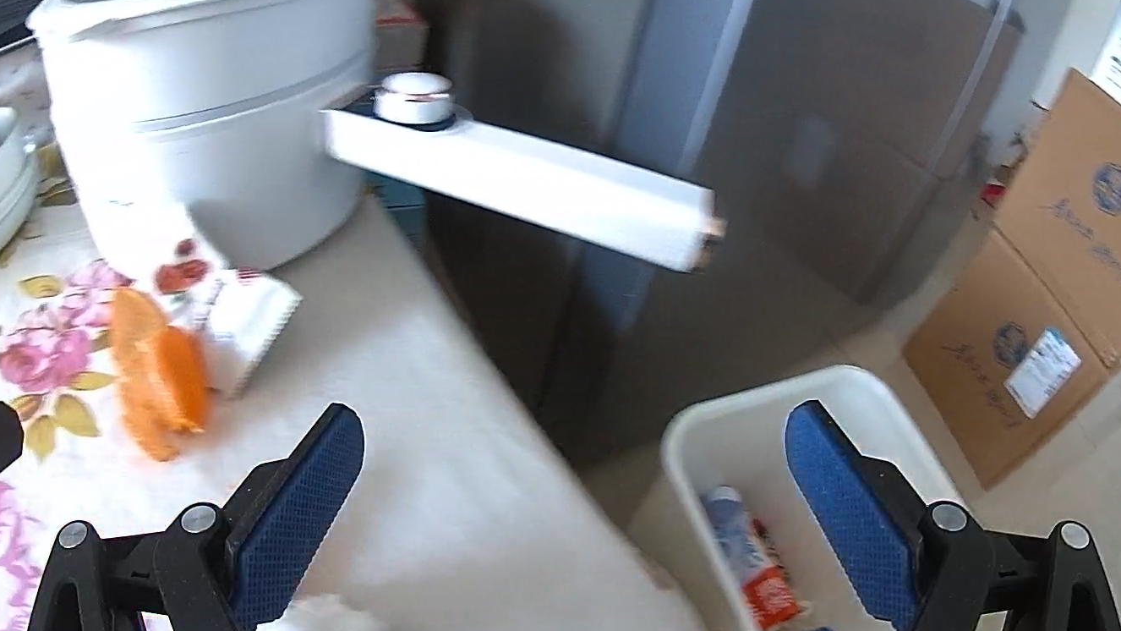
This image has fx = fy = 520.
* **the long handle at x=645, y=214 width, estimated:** 1.6 inches
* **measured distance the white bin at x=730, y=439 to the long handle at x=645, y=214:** 8.8 inches
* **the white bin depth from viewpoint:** 14.7 inches
